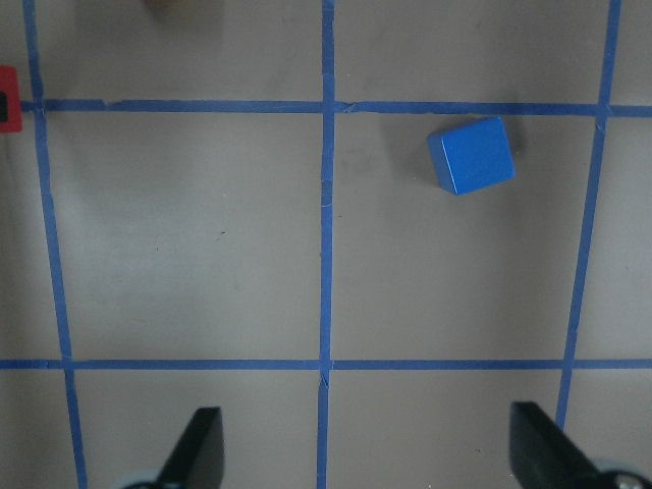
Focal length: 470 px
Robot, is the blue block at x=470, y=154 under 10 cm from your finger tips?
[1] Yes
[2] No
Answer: [2] No
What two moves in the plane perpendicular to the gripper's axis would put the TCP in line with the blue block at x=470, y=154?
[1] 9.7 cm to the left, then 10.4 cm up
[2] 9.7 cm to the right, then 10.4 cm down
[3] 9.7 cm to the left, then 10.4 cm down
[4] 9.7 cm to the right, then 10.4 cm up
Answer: [4] 9.7 cm to the right, then 10.4 cm up
